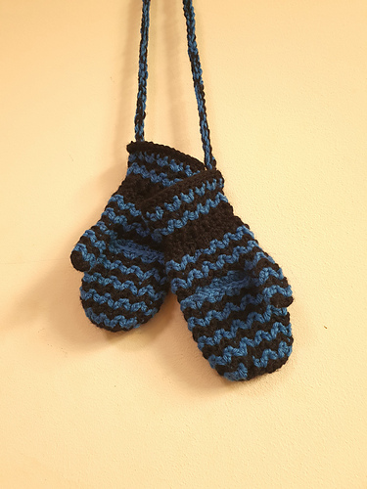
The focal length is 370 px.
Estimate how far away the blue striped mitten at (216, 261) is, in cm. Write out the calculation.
Opposite edges: (177, 182), (272, 372)
Physical size ≈ 17.3 cm
Size in the image = √((272 - 177)² + (372 - 182)²) = 212 px
Distance from the camera = focal length × physical size / size in the image = 370 × 17.3 / 212 = 30.2 cm
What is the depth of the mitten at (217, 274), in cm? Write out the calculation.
Opposite edges: (177, 182), (272, 372)
Physical size ≈ 17.4 cm
Size in the image = √((272 - 177)² + (372 - 182)²) = 212 px
Distance from the camera = focal length × physical size / size in the image = 370 × 17.4 / 212 = 30.4 cm
